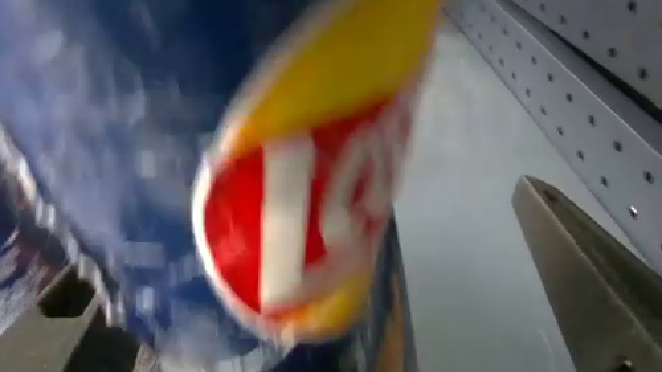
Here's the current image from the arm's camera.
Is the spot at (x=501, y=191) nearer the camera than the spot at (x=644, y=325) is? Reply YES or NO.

NO

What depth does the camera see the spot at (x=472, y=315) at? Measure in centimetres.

22.6 cm.

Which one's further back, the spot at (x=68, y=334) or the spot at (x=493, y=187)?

The spot at (x=493, y=187) sits farther back.

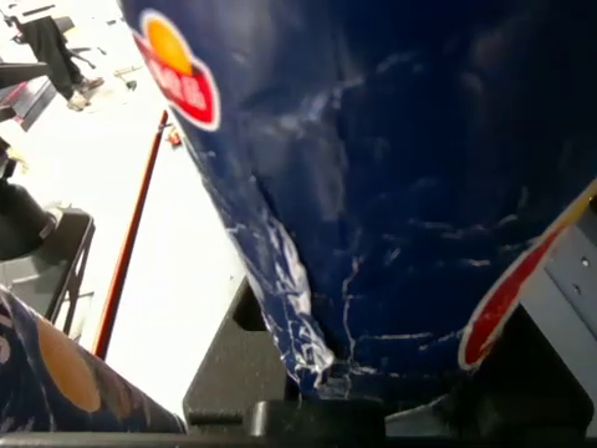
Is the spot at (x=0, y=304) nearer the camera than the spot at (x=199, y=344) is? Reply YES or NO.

YES

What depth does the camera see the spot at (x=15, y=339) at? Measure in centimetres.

14.8 cm.

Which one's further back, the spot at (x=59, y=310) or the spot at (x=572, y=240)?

The spot at (x=59, y=310) sits farther back.

